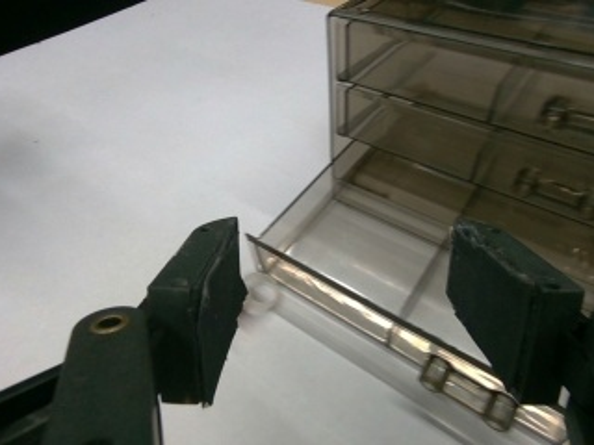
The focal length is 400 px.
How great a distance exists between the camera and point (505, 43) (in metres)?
0.150

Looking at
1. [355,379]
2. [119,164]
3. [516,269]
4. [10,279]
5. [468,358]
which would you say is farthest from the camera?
[119,164]

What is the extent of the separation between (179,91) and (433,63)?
0.253 metres

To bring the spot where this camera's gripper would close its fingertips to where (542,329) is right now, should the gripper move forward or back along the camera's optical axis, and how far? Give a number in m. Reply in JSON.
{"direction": "back", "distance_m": 0.044}

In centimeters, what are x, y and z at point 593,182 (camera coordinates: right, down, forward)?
(11.8, -1.6, 15.6)

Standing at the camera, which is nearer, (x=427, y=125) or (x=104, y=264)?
(x=427, y=125)

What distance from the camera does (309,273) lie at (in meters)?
0.177

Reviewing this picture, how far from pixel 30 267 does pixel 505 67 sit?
25.9 centimetres

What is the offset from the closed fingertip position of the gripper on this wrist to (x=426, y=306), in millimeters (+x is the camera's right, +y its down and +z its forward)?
(49, 34, 79)

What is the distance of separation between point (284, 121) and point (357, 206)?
110 millimetres

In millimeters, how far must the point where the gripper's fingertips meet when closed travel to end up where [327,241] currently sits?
112

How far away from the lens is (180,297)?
0.070m

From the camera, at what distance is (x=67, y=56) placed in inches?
16.94

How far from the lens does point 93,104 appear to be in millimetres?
354

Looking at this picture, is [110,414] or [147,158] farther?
[147,158]

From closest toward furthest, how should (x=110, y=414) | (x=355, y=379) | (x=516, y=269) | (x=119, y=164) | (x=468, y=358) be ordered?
(x=110, y=414) → (x=516, y=269) → (x=468, y=358) → (x=355, y=379) → (x=119, y=164)

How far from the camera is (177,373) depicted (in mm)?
72

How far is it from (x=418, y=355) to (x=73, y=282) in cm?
18.1

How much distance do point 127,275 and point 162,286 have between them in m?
0.166

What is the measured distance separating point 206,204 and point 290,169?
0.060m

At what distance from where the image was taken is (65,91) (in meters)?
0.374

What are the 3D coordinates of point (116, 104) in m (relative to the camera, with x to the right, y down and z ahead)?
(-0.155, -0.102, 0.351)

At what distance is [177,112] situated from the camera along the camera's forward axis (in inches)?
13.14

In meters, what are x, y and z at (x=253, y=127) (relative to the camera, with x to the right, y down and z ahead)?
(-0.033, -0.073, 0.311)

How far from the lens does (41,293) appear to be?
21.8 cm

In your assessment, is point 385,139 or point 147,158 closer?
point 385,139

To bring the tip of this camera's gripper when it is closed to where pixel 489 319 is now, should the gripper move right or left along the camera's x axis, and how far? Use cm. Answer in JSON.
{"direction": "right", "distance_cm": 2.6}
